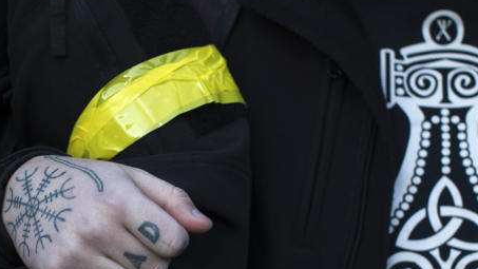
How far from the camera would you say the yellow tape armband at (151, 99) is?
88.5 centimetres
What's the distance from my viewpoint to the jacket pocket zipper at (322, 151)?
97.7 centimetres
